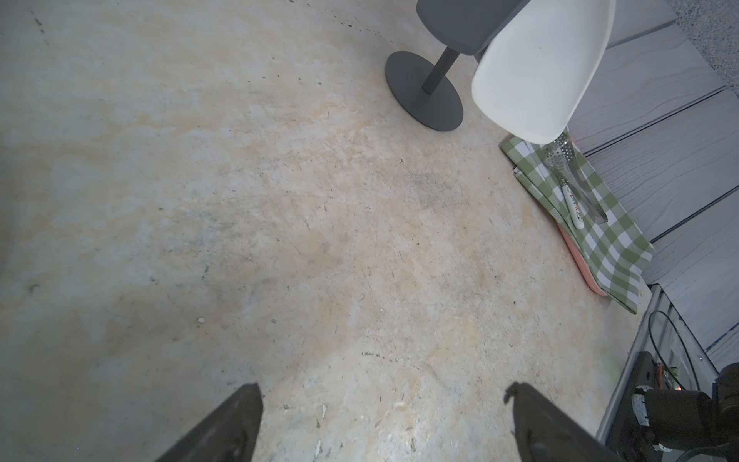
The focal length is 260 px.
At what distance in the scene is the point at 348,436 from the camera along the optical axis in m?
0.184

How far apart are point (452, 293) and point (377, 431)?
0.456 ft

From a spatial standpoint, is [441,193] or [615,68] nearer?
[441,193]

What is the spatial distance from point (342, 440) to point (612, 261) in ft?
1.745

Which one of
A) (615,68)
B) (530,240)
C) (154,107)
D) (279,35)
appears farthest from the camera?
(615,68)

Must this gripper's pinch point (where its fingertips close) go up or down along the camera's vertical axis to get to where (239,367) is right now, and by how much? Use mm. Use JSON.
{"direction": "down", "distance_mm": 25}

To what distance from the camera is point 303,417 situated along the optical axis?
0.577 feet

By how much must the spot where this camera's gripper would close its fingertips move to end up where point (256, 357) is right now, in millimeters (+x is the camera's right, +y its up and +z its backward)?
(-83, -21, -81)

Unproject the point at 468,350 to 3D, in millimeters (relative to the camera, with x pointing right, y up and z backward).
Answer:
(89, -98, -259)

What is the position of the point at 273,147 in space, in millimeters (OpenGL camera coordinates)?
(-96, 83, -237)

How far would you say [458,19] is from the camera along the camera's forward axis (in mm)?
263

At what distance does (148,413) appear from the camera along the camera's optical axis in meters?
0.143

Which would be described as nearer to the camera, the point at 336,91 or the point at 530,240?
the point at 336,91

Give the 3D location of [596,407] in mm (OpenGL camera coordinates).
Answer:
(269, -188, -318)

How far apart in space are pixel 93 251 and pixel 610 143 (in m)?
0.758

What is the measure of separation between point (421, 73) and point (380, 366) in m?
0.380

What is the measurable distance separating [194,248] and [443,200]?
0.258 m

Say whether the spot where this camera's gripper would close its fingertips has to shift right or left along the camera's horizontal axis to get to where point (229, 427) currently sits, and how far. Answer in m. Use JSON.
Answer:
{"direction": "left", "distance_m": 0.043}

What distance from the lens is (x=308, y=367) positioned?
7.39 inches

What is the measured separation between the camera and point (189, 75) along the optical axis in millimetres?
224

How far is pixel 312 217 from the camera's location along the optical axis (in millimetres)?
231

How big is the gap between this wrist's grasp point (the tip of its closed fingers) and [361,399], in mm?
119

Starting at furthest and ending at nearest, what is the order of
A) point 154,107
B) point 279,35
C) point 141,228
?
1. point 279,35
2. point 154,107
3. point 141,228

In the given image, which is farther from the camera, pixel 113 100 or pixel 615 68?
pixel 615 68

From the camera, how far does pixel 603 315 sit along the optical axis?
39.9 centimetres

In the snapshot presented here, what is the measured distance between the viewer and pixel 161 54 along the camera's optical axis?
0.220 meters

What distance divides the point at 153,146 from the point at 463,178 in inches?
12.90
